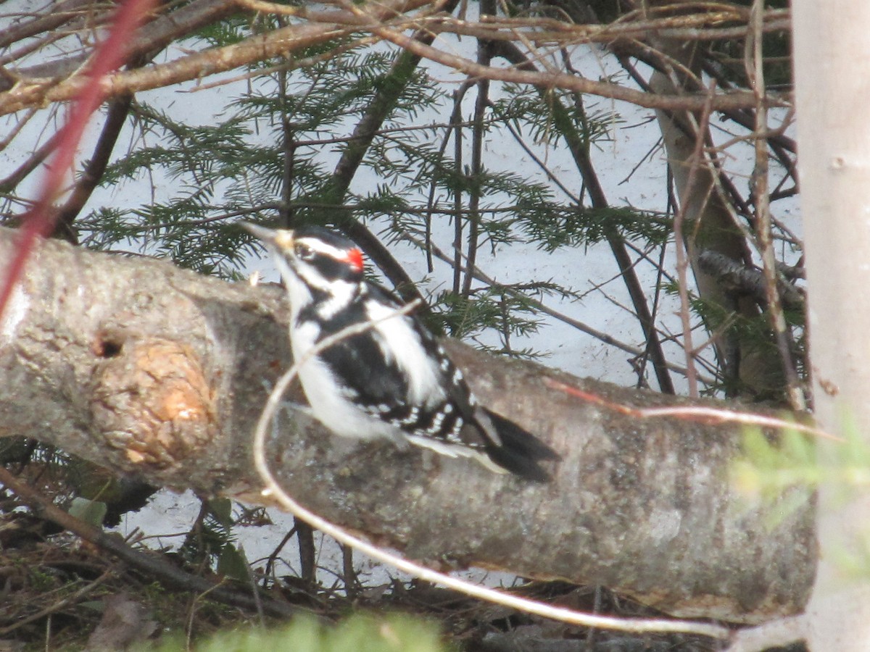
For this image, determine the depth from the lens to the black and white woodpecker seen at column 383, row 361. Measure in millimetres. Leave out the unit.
789
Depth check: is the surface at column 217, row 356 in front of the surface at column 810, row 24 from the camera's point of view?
no
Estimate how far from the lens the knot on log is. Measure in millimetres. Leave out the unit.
696
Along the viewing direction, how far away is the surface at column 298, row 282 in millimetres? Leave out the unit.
819
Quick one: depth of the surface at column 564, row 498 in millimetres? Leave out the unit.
768
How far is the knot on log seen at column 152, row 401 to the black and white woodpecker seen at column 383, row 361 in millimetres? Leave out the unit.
148
